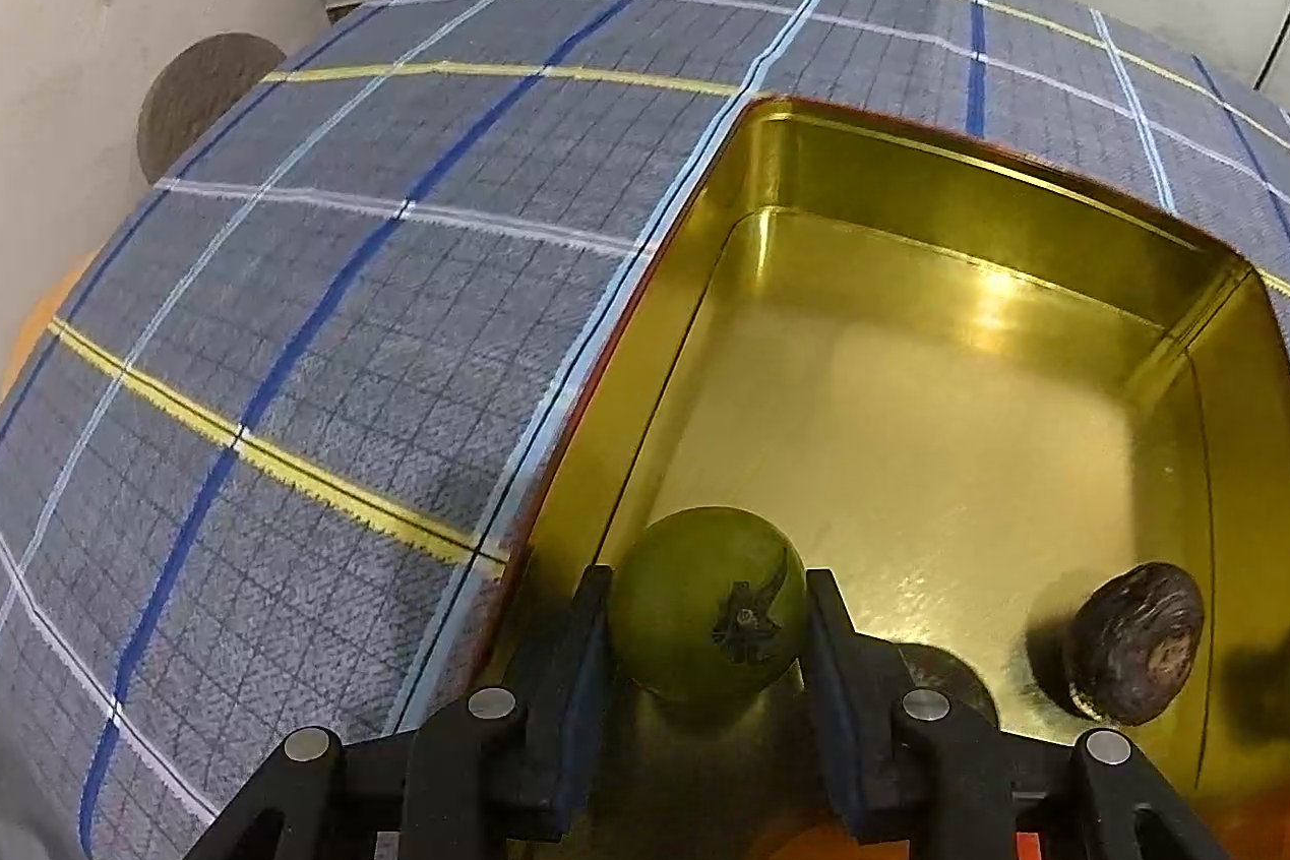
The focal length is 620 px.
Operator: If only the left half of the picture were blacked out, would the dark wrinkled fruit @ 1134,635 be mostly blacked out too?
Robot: no
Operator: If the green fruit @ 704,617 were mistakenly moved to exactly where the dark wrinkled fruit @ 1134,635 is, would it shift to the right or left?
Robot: right
